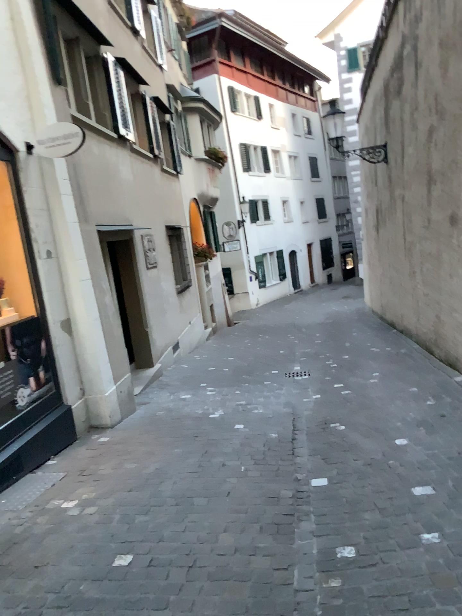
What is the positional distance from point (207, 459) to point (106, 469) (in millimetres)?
747

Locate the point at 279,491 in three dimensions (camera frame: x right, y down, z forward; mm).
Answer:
(304, 1173, 3156)

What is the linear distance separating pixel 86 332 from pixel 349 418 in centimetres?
259

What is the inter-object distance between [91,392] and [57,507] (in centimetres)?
188

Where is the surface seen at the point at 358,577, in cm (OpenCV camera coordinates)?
(55, 119, 220)

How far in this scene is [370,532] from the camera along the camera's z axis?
2.53 m

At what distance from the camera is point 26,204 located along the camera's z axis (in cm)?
447

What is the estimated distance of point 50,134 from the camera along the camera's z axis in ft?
14.6

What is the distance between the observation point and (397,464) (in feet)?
10.8

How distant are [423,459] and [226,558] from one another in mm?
1526

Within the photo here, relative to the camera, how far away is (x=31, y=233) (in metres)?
4.50

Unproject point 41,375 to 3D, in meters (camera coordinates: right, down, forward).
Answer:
(-1.61, 0.63, 4.35)

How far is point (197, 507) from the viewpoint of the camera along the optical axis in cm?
303

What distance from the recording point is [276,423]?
15.0 ft

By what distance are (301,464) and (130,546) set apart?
4.44ft

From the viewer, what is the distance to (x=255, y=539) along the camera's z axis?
2.62 metres

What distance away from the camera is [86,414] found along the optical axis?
16.4 feet

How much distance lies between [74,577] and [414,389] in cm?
360
